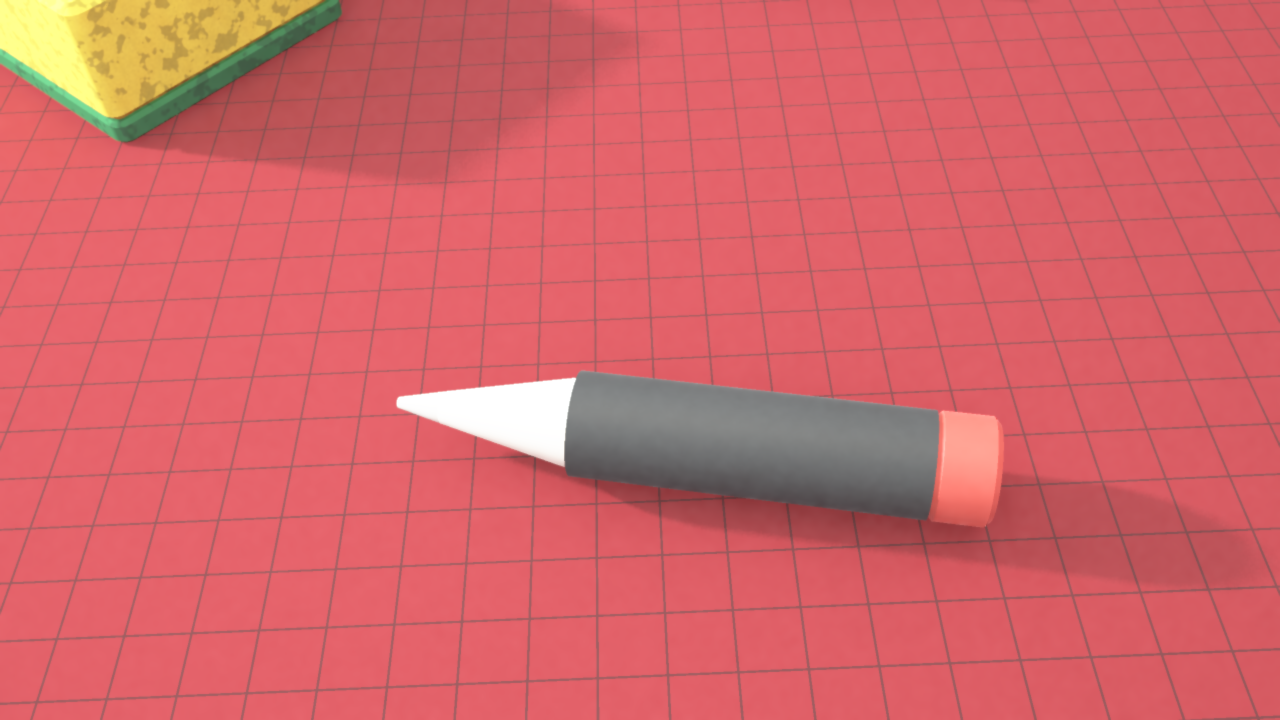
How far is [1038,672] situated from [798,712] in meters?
0.038

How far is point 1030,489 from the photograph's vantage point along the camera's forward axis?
0.214 metres

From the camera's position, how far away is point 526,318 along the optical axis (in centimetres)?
24.5

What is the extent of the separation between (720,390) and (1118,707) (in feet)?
0.259

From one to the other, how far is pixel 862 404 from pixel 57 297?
0.545 feet

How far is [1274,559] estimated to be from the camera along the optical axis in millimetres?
203

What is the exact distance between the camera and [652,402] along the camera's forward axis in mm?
205

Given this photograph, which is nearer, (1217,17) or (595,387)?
(595,387)

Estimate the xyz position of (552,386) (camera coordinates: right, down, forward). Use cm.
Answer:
(-1.5, 0.5, 21.2)

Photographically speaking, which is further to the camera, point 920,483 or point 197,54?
point 197,54

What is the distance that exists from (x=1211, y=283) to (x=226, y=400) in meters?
0.195

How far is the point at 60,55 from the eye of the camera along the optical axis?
0.276 metres

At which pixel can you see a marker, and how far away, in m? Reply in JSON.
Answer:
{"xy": [743, 443], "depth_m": 0.201}

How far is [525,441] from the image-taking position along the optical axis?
21.1 cm

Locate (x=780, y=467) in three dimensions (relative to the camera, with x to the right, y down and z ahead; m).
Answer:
(0.023, 0.018, 0.201)

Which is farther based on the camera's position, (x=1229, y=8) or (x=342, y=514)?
(x=1229, y=8)

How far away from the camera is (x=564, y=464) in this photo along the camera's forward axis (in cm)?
21.1

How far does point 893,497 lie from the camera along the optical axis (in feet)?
0.655
